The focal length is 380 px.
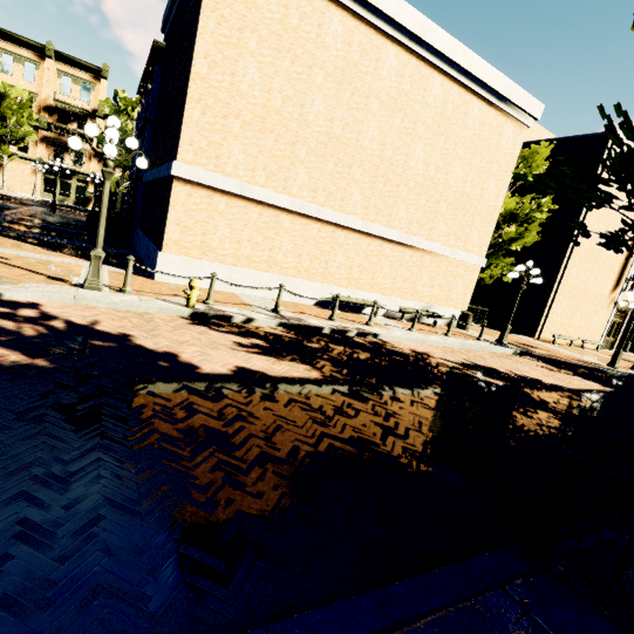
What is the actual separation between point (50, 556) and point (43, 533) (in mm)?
205

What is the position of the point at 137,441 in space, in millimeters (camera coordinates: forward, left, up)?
(3670, 1787, -1240)

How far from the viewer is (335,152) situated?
43.0ft

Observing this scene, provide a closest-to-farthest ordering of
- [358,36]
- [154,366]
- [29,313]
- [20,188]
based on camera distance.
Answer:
[154,366] → [29,313] → [358,36] → [20,188]

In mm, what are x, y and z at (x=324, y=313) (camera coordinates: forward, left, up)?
(13045, -235, 110)

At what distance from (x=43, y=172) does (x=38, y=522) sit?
5068 cm

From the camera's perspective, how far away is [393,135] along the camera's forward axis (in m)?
14.0

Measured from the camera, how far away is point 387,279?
51.8ft

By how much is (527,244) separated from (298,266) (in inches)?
582

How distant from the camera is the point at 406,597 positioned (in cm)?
252

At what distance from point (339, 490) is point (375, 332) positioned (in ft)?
27.3

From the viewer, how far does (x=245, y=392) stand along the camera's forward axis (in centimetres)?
544

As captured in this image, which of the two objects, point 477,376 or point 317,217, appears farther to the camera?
point 317,217

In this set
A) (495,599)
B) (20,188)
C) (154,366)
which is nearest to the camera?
(495,599)

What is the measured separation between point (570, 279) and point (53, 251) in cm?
2565

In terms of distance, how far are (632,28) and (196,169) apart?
9763 mm

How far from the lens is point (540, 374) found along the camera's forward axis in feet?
41.3

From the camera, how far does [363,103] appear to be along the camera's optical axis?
1312 centimetres

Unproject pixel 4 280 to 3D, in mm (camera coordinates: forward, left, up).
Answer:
(7645, 6499, 748)

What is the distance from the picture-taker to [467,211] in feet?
55.4

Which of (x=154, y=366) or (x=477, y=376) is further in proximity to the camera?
(x=477, y=376)

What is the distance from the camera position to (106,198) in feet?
26.5

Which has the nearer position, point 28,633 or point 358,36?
point 28,633
